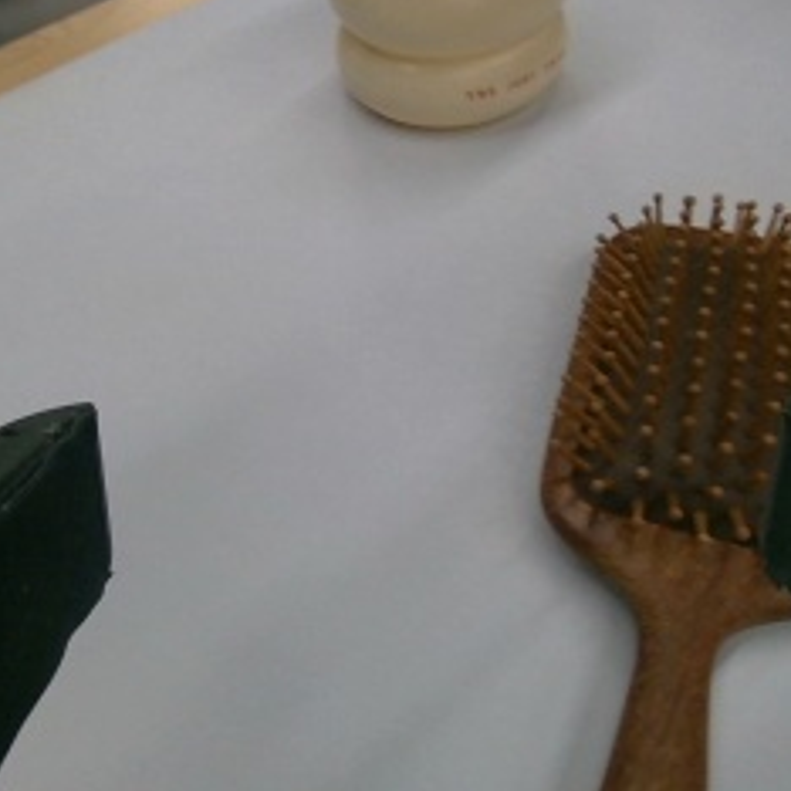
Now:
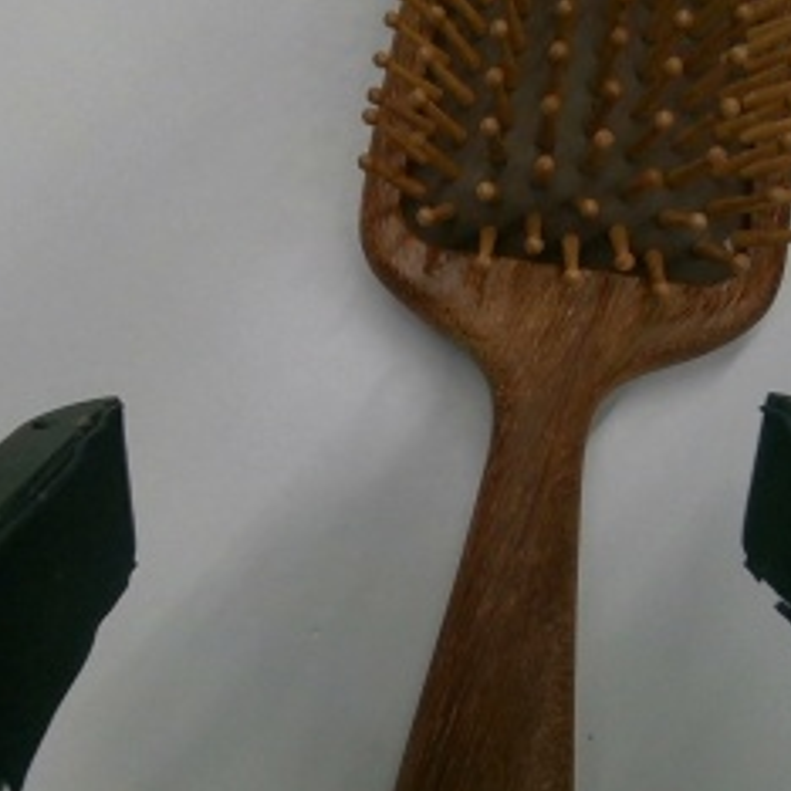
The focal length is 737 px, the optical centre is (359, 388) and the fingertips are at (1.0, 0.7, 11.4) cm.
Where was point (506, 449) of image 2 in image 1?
[649, 666]
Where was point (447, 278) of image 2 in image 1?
[605, 532]
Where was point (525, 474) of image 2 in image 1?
[665, 687]
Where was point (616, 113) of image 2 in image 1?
[735, 431]
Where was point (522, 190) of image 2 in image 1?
[663, 477]
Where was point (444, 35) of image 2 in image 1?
[610, 368]
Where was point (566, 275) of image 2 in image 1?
[697, 538]
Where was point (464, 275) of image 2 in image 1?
[618, 531]
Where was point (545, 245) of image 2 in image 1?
[683, 514]
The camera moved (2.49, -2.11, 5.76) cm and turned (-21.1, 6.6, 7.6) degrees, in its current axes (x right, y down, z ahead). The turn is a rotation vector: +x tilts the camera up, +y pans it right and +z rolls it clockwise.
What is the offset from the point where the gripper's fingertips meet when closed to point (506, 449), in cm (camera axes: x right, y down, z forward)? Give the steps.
In image 1: (649, 666)
Lens distortion: small
With the camera's turn undone = (649, 666) rotated by (21.1, -6.6, -7.6) degrees = (555, 347)
Shift in y = 347 - 449 = -102 px
Pixels from centre = 347 - 388 = -41 px
Depth = (focal length × move down - pixels from centre × move ahead) / shift = (737 × (-2.11) - (-41) × 5.76) / (-102) = (-1555.07 - (-236.16)) / (-102) = -1318.91 / (-102) = 12.9 cm
Right of the camera = (x - centre x) × depth / focal length = (506 - 359) × 12.9 / 737 = 2.6 cm
Down from the camera = (y - centre y) × depth / focal length = (449 - 388) × 12.9 / 737 = 1.1 cm
Offset = (right, down, depth) - fingertips = (2.6, 1.1, 12.9) - (1.0, 0.7, 11.4) = (1.6, 0.4, 1.5) cm
Between the fingers? maybe
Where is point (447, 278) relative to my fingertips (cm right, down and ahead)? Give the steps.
In image 1: (605, 532)
Lens distortion: small
With the camera's turn undone = (605, 532) rotated by (21.1, -6.6, -7.6) degrees = (512, 230)
Shift in x = 512 - 447 = 65 px
Pixels from centre = 512 - 359 = 153 px
Depth = (focal length × move right - pixels from centre × move ahead) / shift = (737 × 2.49 - 153 × 5.76) / 65 = (1835.13 - 881.28) / 65 = 953.85 / 65 = 14.7 cm
Right of the camera = (x - centre x) × depth / focal length = (447 - 359) × 14.7 / 737 = 1.8 cm
Down from the camera = (y - centre y) × depth / focal length = (278 - 388) × 14.7 / 737 = -2.2 cm
Offset = (right, down, depth) - fingertips = (1.8, -2.2, 14.7) - (1.0, 0.7, 11.4) = (0.8, -2.9, 3.3) cm
Between the fingers? no
